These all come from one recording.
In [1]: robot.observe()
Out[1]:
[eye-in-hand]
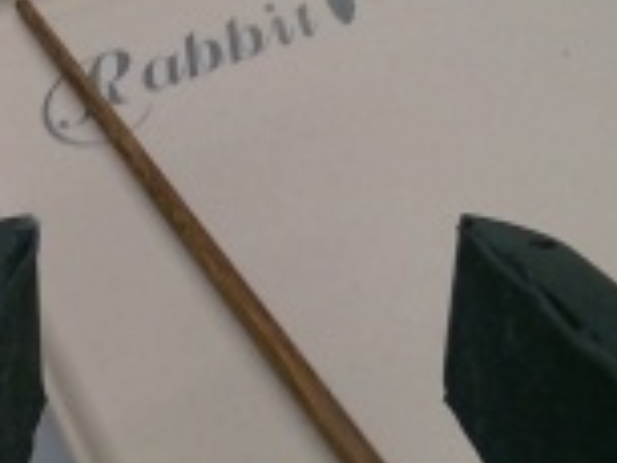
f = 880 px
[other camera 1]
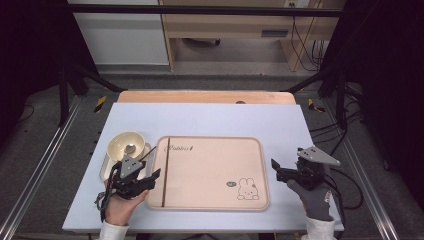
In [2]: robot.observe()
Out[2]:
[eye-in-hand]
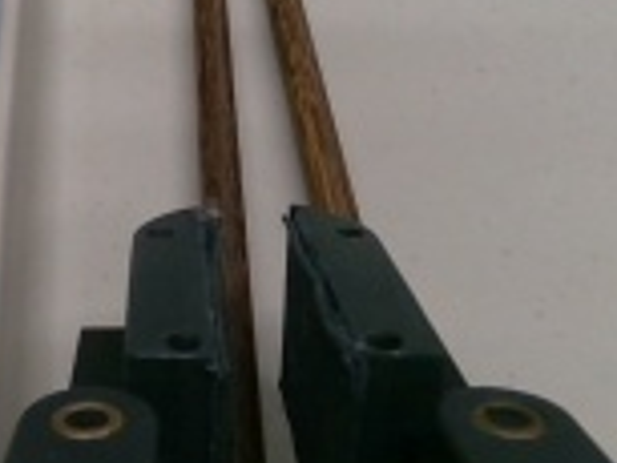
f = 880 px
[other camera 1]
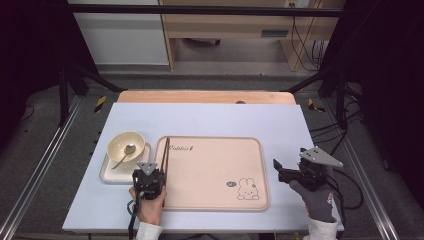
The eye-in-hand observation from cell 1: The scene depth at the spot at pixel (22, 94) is 22.9 centimetres.
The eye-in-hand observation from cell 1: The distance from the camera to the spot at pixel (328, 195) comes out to 21.9 centimetres.
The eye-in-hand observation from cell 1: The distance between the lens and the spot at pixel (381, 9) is 26.4 centimetres.
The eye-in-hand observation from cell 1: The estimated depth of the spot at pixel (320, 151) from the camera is 22.8 centimetres.
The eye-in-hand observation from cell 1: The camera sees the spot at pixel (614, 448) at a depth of 7.8 centimetres.
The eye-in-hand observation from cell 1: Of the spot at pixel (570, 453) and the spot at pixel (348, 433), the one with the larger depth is the spot at pixel (348, 433).
